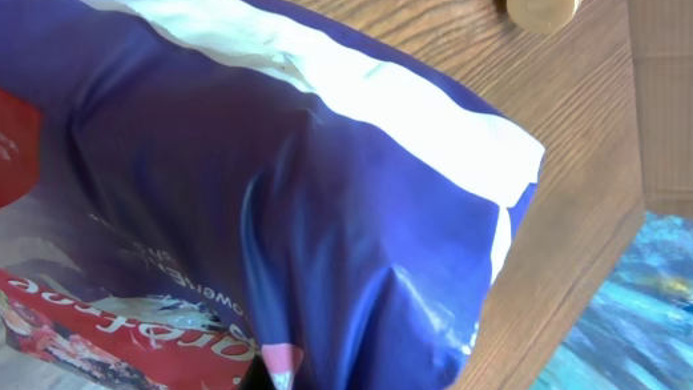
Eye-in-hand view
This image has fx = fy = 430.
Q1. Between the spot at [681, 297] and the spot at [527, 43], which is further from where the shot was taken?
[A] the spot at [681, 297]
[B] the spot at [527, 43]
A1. [A] the spot at [681, 297]

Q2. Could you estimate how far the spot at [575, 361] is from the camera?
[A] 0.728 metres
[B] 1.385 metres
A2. [A] 0.728 metres

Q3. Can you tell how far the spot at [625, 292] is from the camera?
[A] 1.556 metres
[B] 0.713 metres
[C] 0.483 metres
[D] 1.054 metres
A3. [B] 0.713 metres

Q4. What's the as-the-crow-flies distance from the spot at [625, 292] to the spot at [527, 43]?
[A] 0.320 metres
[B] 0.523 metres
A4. [B] 0.523 metres

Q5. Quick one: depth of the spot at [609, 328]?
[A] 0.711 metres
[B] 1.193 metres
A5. [A] 0.711 metres

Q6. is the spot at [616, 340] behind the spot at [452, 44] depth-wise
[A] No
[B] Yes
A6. [B] Yes

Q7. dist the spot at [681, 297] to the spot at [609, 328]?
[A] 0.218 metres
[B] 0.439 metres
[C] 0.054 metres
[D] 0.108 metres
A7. [D] 0.108 metres

